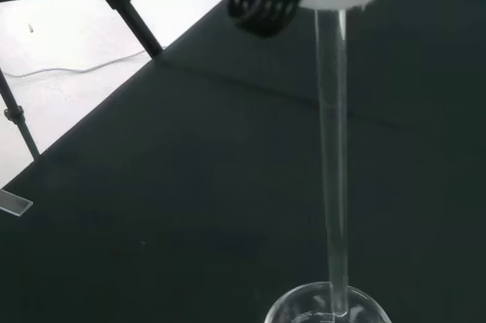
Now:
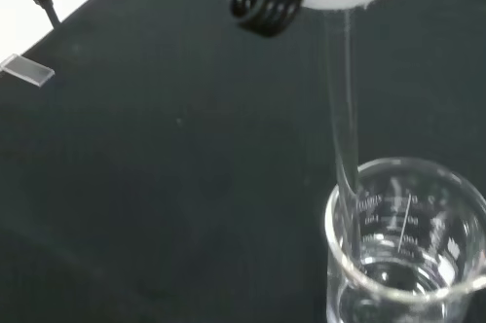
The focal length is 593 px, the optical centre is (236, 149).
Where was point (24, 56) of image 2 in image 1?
[5, 189]
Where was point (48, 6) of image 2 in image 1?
[20, 123]
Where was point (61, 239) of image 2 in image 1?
out of view
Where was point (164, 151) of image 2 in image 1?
[131, 272]
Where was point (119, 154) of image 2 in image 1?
[91, 276]
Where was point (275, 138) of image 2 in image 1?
[228, 255]
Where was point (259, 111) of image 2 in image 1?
[214, 231]
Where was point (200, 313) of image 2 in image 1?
out of view
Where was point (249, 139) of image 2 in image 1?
[206, 257]
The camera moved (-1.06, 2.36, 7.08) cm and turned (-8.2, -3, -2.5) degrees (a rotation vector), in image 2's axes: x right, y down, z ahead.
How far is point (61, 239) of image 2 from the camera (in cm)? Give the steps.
Same point in image 1: out of view, so can't triangulate
Estimated depth ≈ 36.7 cm
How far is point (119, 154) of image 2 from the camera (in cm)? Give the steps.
Same point in image 1: (91, 276)
Lens distortion: small
Corrected for the turn = (91, 276) rotated by (8.2, 3, 2.5) degrees = (123, 183)
Parallax in y = 183 - 154 = 29 px
Pixels from centre = 183 - 149 = 34 px
Depth = (focal length · move down - pixels from centre · move ahead) / parallax = (593 · 2.36 - 34 · 7.08) / 29 = (1399.48 - 240.72) / 29 = 1158.76 / 29 = 40.0 cm
